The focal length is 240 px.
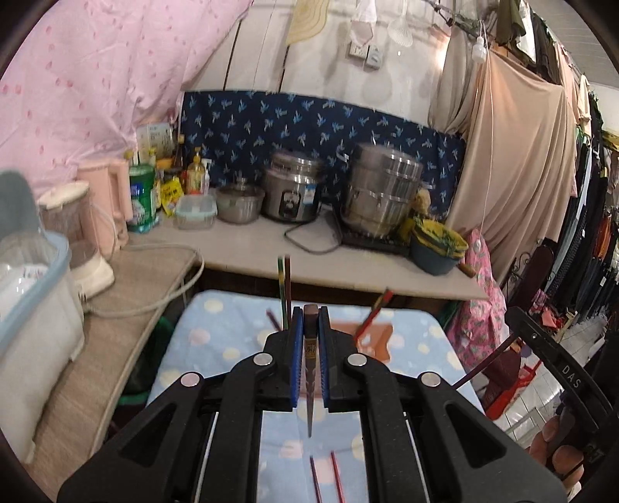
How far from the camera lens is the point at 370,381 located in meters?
0.061

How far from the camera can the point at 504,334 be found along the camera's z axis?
825 mm

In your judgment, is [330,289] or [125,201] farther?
[330,289]

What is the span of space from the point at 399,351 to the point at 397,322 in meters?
0.106

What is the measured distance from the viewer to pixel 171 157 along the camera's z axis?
0.912m

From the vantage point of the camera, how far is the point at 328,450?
0.917 ft

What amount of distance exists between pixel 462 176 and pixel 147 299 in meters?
1.314

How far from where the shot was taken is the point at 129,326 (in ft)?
1.077

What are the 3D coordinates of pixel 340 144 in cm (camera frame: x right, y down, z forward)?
(13.9, -48.9, 100.9)

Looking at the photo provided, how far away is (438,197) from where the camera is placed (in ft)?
3.393

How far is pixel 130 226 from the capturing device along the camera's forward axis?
0.614m

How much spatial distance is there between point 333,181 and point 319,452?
1068mm

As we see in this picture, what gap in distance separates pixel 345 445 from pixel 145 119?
120.3cm

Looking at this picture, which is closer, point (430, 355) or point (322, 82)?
point (430, 355)

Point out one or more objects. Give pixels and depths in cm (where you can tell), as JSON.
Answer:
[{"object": "dark brown chopstick", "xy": [310, 371]}, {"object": "white tub", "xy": [35, 293]}, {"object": "orange-pink utensil holder", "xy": [373, 339], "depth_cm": 39.0}]

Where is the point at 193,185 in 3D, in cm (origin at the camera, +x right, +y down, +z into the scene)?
(-48.5, -26.9, 87.5)

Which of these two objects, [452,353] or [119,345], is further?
[452,353]

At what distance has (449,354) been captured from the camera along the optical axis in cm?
49.7
